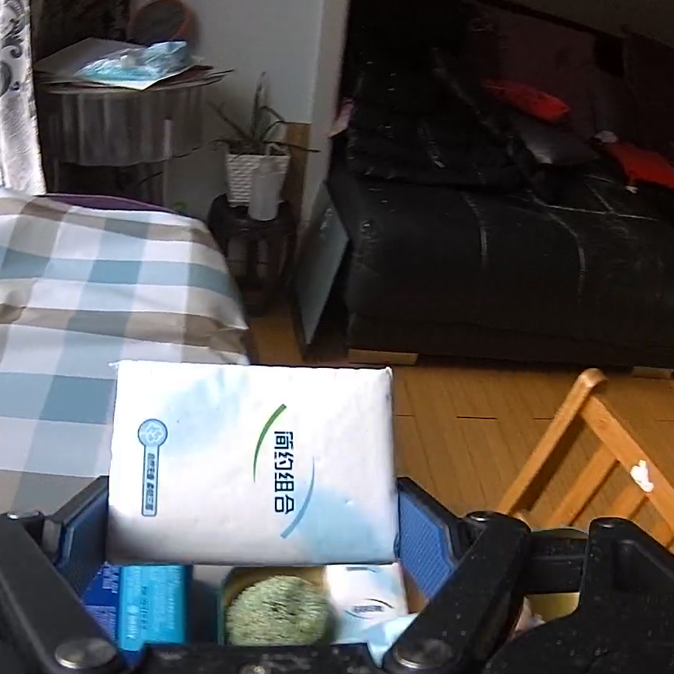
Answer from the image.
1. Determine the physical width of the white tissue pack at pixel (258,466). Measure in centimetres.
4.2 centimetres
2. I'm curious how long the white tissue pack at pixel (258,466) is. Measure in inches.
2.4 inches
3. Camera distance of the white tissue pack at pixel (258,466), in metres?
0.119 metres
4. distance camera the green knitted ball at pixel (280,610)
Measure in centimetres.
31.2 centimetres
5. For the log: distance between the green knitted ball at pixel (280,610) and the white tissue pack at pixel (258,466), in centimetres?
23.1 centimetres
